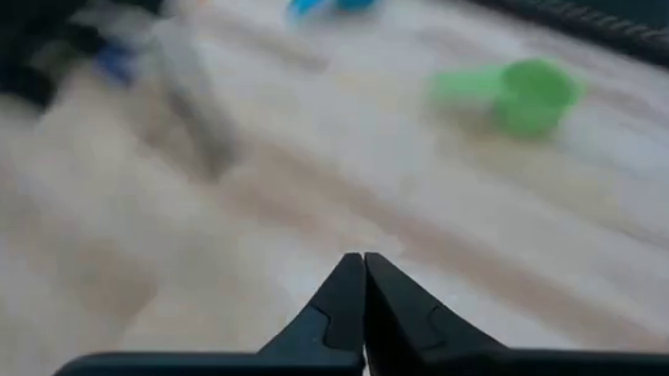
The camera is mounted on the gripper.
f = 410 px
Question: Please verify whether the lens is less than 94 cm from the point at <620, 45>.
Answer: yes

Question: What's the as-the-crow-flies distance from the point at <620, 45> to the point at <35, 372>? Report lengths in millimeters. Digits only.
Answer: 701

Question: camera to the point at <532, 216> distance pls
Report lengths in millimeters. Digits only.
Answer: 380

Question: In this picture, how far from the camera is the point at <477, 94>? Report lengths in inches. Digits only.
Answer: 18.8

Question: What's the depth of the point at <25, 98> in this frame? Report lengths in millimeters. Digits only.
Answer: 229

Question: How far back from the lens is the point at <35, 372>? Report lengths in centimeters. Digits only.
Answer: 28.5

